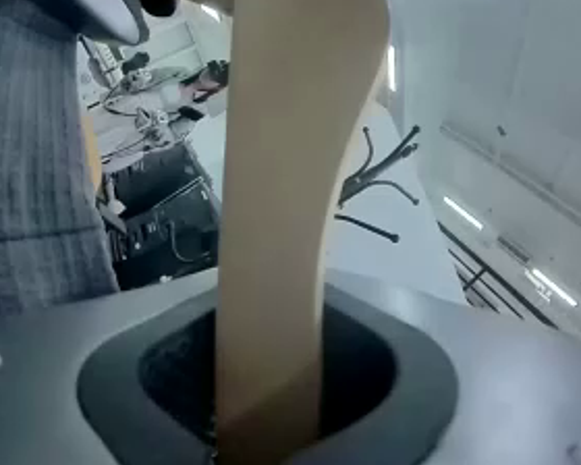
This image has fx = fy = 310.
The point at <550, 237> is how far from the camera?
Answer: 522.1 cm
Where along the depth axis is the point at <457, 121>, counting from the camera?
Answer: 533.3 cm
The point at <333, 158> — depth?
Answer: 8.3 cm
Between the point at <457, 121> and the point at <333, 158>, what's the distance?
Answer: 645.1 cm
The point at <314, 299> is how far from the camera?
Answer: 8.6 cm
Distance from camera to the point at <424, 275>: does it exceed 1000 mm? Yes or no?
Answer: yes
